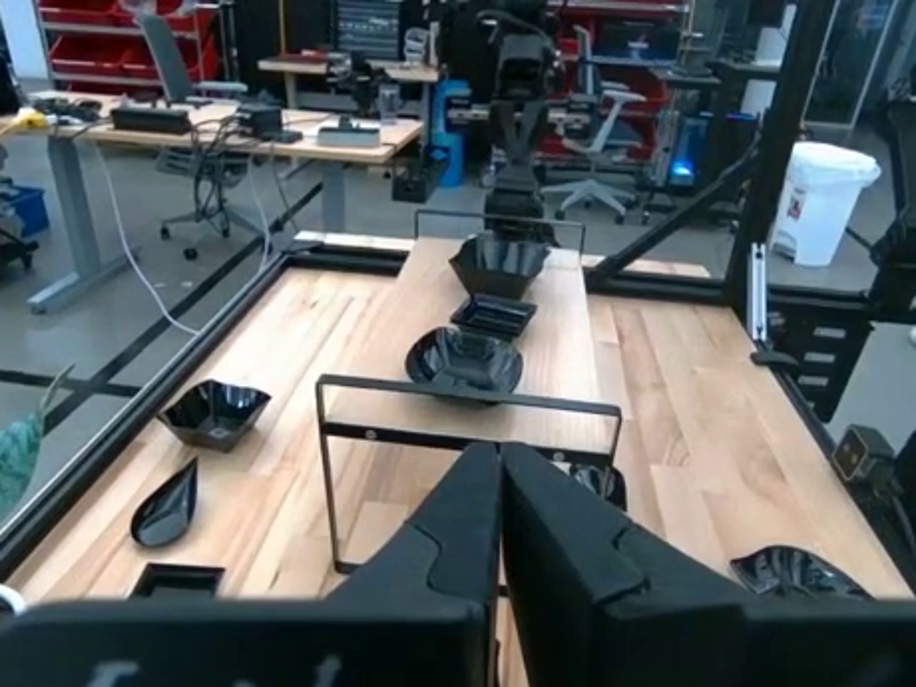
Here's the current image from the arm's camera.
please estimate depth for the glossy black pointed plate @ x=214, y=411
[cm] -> 65.7 cm.
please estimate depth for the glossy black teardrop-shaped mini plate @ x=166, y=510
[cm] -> 54.8 cm.
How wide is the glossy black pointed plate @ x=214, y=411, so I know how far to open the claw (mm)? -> 81 mm.
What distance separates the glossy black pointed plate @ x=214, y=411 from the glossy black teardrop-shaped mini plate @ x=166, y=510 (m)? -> 0.134 m.
